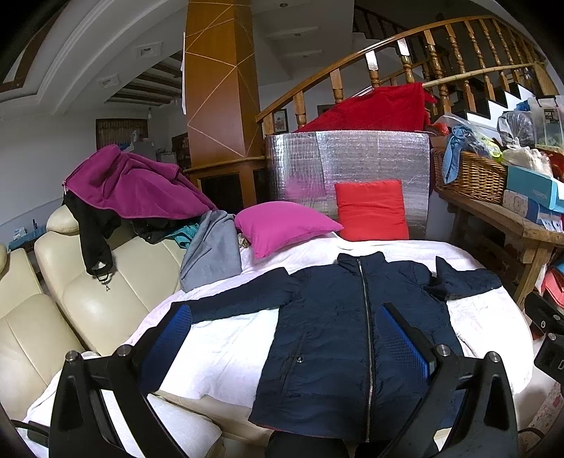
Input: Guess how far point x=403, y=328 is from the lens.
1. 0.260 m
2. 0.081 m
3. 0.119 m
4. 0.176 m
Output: 2.
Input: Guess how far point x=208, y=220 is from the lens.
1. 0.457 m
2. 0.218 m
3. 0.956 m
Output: 3.
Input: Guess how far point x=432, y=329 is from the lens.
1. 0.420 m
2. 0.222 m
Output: 1.
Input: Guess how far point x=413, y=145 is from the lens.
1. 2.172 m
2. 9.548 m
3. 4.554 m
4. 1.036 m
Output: 4.
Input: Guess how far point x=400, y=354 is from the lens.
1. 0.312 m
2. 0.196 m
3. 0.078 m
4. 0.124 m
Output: 3.
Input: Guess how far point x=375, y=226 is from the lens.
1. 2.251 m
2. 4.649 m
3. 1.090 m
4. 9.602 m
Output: 3.
